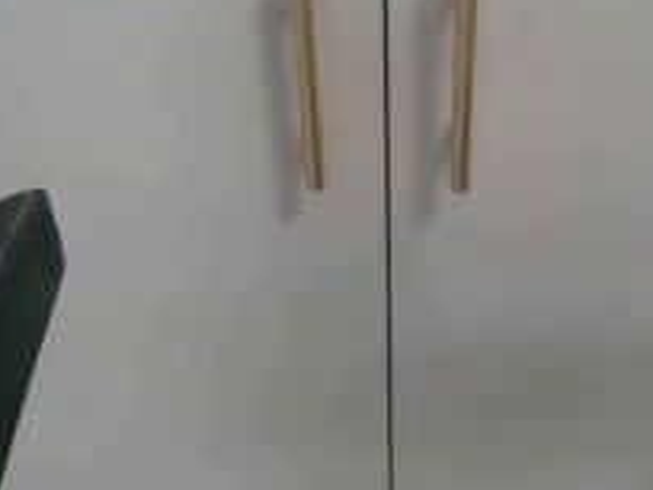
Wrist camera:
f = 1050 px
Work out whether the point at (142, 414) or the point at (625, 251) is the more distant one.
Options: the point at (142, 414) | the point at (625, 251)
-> the point at (142, 414)
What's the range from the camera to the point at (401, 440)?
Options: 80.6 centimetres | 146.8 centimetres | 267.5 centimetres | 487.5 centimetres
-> 80.6 centimetres
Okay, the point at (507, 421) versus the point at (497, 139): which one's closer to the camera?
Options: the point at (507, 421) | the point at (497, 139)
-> the point at (497, 139)
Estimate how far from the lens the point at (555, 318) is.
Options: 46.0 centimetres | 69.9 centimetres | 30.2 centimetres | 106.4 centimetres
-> 69.9 centimetres
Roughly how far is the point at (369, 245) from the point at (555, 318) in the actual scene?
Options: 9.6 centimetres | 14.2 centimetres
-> 14.2 centimetres
